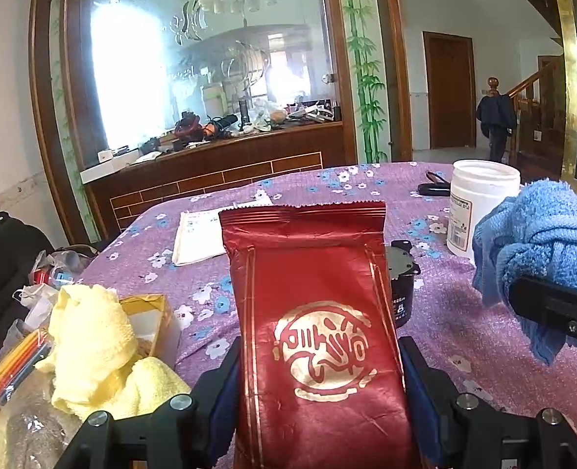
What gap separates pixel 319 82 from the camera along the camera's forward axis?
123.4cm

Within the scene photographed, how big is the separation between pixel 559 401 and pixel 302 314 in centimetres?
20.4

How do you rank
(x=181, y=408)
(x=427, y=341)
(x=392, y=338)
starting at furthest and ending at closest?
1. (x=427, y=341)
2. (x=392, y=338)
3. (x=181, y=408)

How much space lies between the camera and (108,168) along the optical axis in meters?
1.148

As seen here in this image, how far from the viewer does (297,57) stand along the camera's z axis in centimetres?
118.5

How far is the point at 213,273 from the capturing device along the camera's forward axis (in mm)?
376

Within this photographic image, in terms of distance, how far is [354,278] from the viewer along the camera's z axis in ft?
0.413

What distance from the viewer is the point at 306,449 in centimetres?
7.7

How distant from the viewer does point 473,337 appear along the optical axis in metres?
0.205

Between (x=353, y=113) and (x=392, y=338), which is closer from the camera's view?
(x=392, y=338)

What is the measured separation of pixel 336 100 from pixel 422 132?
3814mm

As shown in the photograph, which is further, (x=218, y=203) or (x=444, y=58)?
(x=444, y=58)

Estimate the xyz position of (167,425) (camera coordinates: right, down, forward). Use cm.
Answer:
(-3.4, 4.8, 6.3)

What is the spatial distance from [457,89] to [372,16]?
390.2cm

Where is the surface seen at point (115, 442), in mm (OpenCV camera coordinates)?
(-50, 54, 58)

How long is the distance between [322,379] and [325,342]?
1.4cm

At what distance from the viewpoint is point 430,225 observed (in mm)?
405

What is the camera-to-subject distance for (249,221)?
156 mm

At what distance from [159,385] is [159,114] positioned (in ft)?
4.738

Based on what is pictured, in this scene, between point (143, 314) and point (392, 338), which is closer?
point (392, 338)

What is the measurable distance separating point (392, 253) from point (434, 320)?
7.2 cm

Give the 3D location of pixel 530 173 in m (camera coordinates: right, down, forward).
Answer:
(2.508, -0.722, 2.375)

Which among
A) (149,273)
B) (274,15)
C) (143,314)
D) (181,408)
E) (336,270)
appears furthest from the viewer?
(274,15)
